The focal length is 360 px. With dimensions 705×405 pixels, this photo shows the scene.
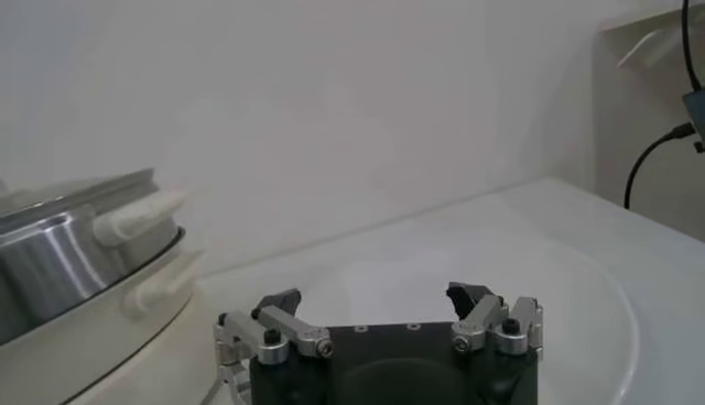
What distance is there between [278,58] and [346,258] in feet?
1.085

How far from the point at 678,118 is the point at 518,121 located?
22.9 centimetres

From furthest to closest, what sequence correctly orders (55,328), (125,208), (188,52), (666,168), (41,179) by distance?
(41,179)
(188,52)
(666,168)
(125,208)
(55,328)

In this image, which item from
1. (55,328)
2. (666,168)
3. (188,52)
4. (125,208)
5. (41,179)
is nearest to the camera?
(55,328)

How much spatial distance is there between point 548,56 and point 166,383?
641 millimetres

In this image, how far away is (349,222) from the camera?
0.663 metres

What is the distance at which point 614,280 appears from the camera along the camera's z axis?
291mm

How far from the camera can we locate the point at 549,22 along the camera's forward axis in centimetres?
52.9

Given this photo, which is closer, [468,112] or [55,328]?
[55,328]

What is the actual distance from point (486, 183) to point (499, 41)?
224 millimetres

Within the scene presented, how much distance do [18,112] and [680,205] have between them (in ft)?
3.424

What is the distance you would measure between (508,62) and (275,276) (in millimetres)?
493

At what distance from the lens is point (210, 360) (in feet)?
1.188

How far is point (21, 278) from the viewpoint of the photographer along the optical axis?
24.4 centimetres

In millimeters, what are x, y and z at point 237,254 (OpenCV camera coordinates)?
(-227, 87, 698)

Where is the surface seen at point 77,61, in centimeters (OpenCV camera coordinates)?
(-45.2, -24.1, 58.4)

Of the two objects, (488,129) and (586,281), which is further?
(488,129)

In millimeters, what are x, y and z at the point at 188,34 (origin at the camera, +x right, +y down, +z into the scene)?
(-261, -274, 565)

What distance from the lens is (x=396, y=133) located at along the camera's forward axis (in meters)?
0.599

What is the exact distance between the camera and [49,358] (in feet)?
0.833

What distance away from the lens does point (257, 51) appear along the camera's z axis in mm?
567

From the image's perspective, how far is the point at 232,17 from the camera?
553 mm
